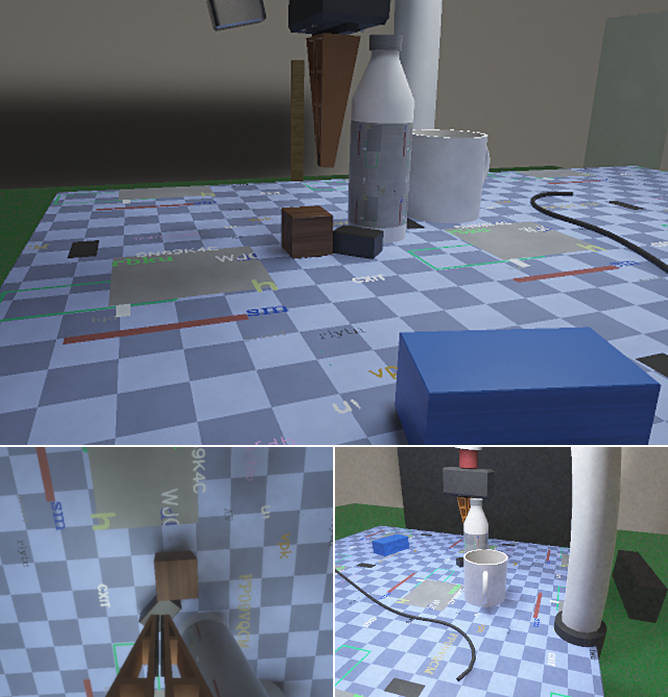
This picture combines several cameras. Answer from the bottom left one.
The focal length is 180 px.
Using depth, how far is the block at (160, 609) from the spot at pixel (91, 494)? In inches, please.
about 5.2 in
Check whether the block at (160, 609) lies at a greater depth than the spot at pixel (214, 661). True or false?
true
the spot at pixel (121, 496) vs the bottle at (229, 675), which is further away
the spot at pixel (121, 496)
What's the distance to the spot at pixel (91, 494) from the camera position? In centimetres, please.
about 16.7 cm
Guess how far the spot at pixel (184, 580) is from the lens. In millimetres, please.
about 158 mm
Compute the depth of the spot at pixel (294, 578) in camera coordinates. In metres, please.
about 0.200 m
